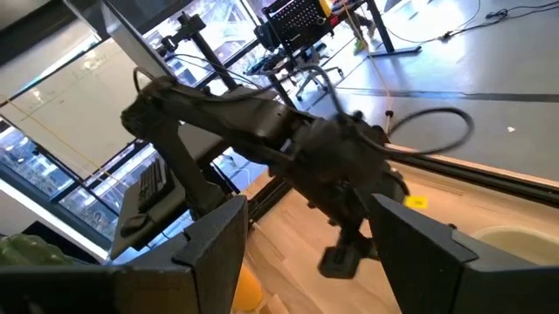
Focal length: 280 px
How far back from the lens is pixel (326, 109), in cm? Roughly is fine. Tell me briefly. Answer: The estimated depth of pixel (326, 109) from the camera is 308 cm.
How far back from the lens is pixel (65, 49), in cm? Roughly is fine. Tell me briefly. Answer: The estimated depth of pixel (65, 49) from the camera is 274 cm.
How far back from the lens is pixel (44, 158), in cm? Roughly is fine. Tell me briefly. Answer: The estimated depth of pixel (44, 158) from the camera is 291 cm.
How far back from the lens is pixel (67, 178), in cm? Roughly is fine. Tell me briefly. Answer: The estimated depth of pixel (67, 178) from the camera is 305 cm.
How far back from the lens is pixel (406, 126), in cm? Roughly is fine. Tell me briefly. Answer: The estimated depth of pixel (406, 126) from the camera is 213 cm.
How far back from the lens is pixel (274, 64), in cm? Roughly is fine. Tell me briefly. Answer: The estimated depth of pixel (274, 64) from the camera is 246 cm.
